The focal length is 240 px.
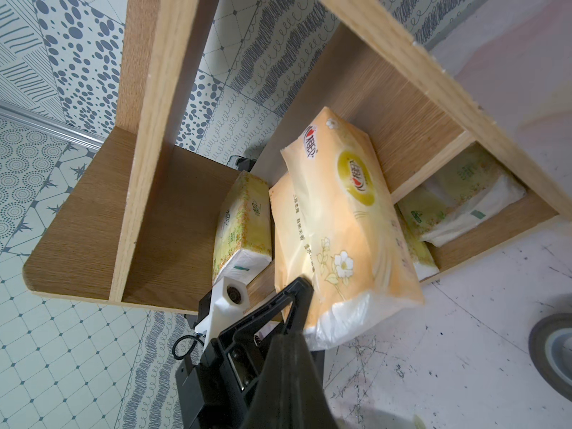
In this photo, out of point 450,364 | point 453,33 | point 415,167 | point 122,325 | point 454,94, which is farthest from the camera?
point 122,325

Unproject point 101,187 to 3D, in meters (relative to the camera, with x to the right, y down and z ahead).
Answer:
(-0.241, -0.032, 0.311)

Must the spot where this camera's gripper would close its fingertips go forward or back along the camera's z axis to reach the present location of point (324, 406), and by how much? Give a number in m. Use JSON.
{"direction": "back", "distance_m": 0.034}

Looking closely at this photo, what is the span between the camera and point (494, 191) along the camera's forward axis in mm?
211

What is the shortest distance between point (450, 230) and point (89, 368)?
2.581 ft

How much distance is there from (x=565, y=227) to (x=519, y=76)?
0.556 feet

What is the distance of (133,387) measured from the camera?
60.7cm

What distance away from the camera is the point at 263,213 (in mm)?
308

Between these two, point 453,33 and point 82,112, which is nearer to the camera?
point 453,33

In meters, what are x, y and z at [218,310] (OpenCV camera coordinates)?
(-0.064, 0.085, 0.232)

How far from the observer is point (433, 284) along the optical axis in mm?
292

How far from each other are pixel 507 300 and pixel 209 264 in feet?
1.102

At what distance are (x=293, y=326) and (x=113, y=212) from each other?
0.271 m

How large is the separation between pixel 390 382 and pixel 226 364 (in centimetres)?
24.1

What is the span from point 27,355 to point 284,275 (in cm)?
69.2

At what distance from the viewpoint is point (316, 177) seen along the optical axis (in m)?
0.180

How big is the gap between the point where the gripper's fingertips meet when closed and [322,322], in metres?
0.067

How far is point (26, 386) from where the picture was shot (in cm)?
51.6

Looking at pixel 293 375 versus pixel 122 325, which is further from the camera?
pixel 122 325

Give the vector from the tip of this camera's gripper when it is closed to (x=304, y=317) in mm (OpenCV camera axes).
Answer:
(12, 17, 71)

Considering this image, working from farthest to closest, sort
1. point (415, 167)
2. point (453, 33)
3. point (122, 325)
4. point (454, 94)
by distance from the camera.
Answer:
point (122, 325) > point (453, 33) > point (415, 167) > point (454, 94)

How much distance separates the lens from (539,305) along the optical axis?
0.212m

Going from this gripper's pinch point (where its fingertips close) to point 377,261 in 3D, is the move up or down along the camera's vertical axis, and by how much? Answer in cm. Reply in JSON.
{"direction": "up", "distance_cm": 2.4}

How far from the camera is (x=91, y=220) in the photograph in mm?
284

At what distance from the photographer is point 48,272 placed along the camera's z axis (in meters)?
0.238

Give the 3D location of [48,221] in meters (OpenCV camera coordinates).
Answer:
(-0.611, 0.017, 0.615)

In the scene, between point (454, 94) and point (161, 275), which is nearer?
point (454, 94)
